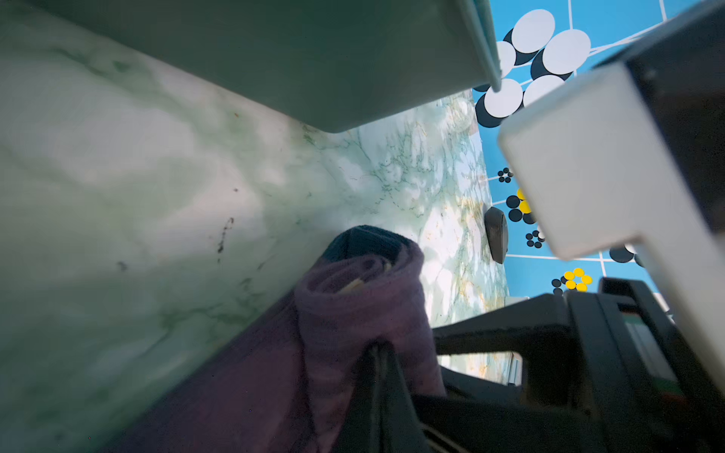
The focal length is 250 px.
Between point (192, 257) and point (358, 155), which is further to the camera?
point (358, 155)

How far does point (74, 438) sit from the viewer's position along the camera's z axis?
0.055m

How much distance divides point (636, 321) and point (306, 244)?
0.125m

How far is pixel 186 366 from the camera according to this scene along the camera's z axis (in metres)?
0.072

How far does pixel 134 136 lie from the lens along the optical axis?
70 millimetres

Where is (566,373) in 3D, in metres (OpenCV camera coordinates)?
(0.068, 0.055, 0.091)

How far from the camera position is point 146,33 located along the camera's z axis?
68mm

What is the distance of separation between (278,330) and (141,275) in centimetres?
4.2

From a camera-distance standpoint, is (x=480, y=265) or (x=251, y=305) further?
(x=480, y=265)

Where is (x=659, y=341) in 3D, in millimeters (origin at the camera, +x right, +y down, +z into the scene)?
(87, 38, 78)

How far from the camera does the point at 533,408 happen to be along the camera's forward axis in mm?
69

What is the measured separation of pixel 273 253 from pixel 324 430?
0.061 meters

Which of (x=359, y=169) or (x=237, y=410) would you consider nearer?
(x=237, y=410)

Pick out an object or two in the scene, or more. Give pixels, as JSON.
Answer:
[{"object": "roll", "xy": [353, 298]}]

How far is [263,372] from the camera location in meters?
0.082

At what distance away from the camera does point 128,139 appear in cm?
6.9

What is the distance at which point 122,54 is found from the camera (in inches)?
2.77

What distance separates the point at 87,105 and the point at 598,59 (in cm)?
70.6
